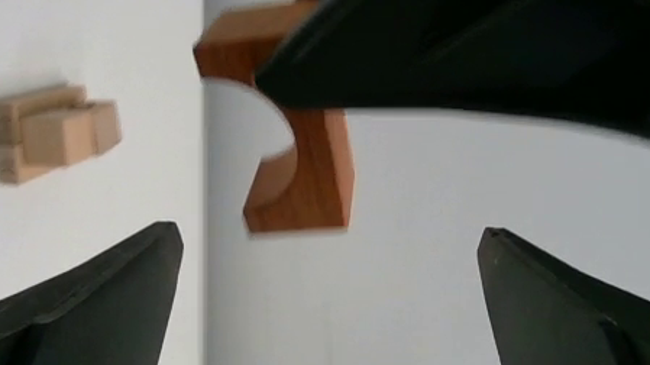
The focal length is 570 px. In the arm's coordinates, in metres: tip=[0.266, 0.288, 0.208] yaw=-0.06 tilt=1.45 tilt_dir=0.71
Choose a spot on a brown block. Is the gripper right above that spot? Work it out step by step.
Brown block: at (55, 136)
Spot straight below the gripper: left of the image
Gap right in the image: about 0.160 m
Gap up in the image: about 0.015 m
Image right, in the arm's axes = (cos(yaw), sin(yaw)) = (cos(-0.06), sin(-0.06)) = (0.998, -0.060)
Image up, in the arm's axes = (-sin(yaw), cos(yaw)) = (0.060, 0.998)
Move = gap right * image right + gap up * image up = 0.160 * (0.998, -0.060) + 0.015 * (0.060, 0.998) = (0.161, 0.005) m
Goal = tip + move = (0.266, 0.288) + (0.161, 0.005) = (0.427, 0.293) m
Length of the move = sqrt(0.161^2 + 0.005^2) = 0.161 m
Lined up (within 0.02 m)? 0.161 >= 0.02, so no
